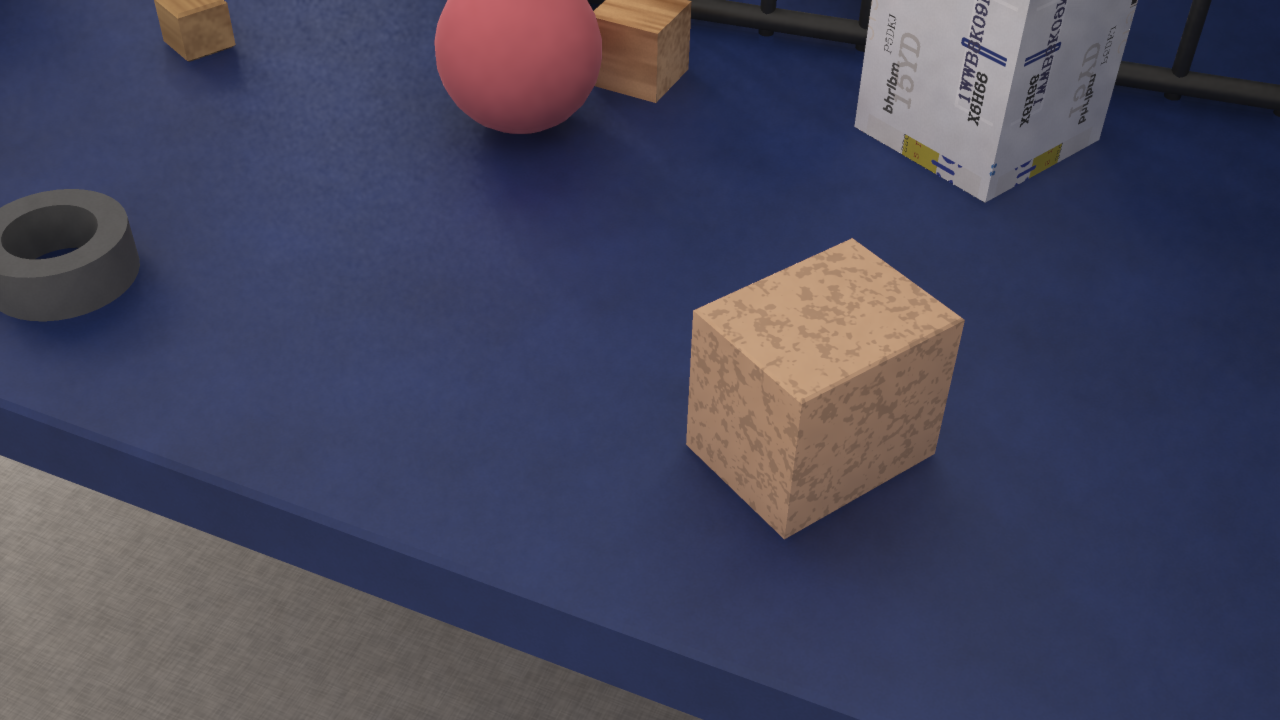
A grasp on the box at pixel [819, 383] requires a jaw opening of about 0.09 m.
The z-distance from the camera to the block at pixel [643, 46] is 0.57 m.
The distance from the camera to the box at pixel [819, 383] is 0.37 m.
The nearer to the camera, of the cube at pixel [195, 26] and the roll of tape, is the roll of tape.
